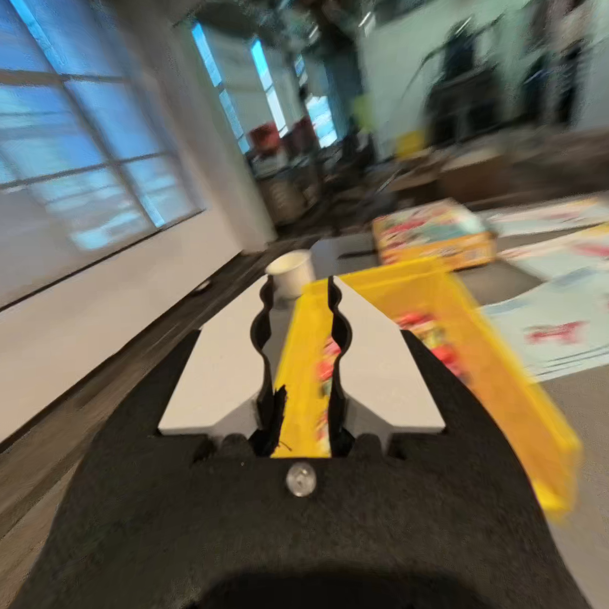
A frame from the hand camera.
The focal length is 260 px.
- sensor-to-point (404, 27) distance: 4.8 m
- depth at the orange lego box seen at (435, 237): 0.5 m
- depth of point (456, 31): 4.6 m
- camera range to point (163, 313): 2.8 m
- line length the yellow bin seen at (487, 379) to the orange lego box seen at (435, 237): 0.3 m
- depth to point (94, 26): 2.4 m
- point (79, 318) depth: 2.1 m
